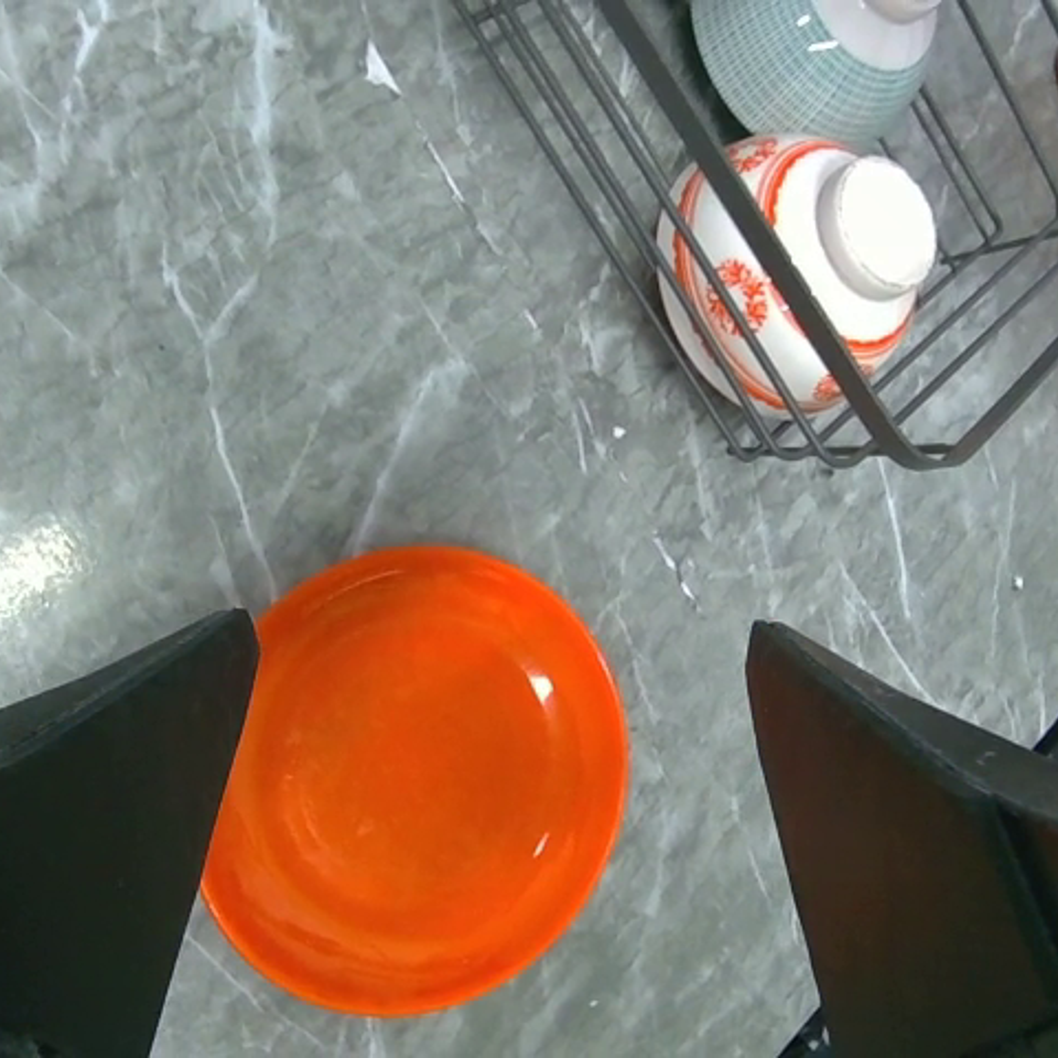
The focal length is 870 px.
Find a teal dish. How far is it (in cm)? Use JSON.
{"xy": [803, 67], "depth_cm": 33.0}
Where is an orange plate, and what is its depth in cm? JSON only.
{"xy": [415, 832], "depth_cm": 29.2}
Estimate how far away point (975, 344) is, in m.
0.33
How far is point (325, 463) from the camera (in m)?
0.29
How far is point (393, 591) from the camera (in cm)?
28.8
